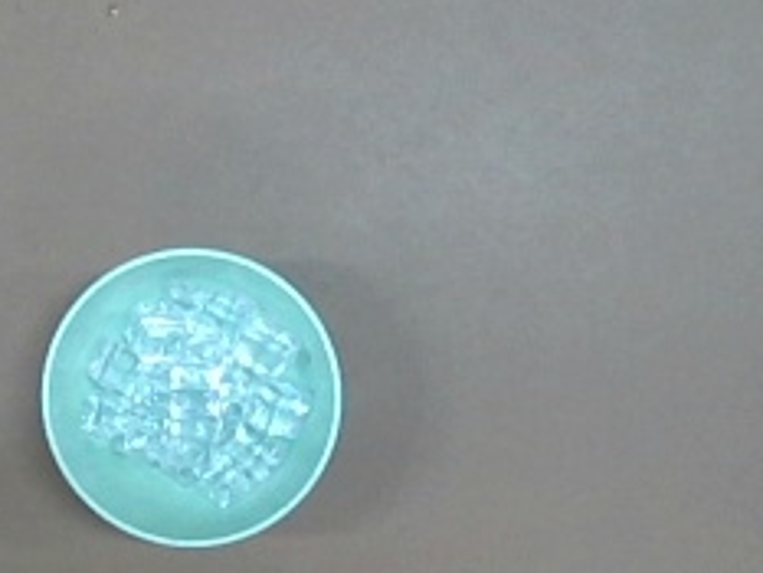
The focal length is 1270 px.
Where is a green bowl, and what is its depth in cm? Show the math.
Pixel: (132, 492)
Endpoints: (191, 250), (191, 545)
Size in pixels = 545 - 250 = 295 px
Actual size ≈ 13.6 cm
Distance from the camera = focal length × actual size / size in pixels = 1270 × 13.6 / 295 = 58.5 cm
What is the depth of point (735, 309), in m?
0.611
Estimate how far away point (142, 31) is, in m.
0.601
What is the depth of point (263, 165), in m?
0.607
